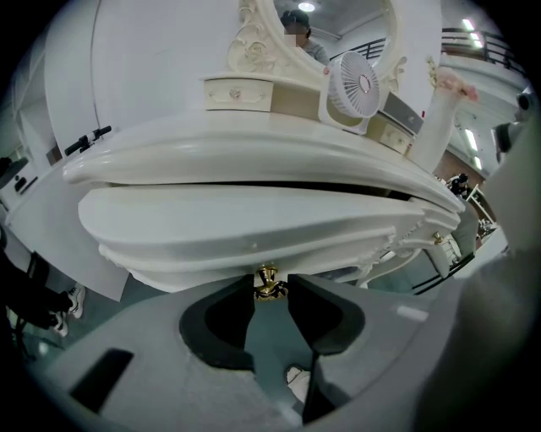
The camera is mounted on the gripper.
Judge whether point (x=193, y=205) lies more than 5 centimeters away from the camera. True or false? true
How far from the camera would you say point (x=283, y=110) is in cm? approx. 29.0 centimeters
Would you say point (x=268, y=288) lies more than 5 centimeters from where the camera is? True or false? true
depth of point (x=246, y=261)
Measure in cm. approx. 8.8 centimeters
I'd like the distance from the camera to point (x=272, y=172). Measure in cm. approx. 8.7 centimeters
Find the distance between point (x=263, y=284) and the camera. Measure in cm. approx. 9.3 centimeters
Give me the range from the camera to point (x=215, y=146). Measure in cm. approx. 6.5 centimeters
